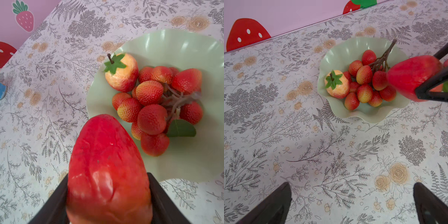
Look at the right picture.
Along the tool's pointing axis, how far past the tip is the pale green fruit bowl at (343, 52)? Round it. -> about 31 cm
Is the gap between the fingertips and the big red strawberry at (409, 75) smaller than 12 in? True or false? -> true
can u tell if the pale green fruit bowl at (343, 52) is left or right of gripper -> left
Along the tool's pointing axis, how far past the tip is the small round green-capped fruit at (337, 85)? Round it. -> about 20 cm
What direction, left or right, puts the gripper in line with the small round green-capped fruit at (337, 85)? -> left
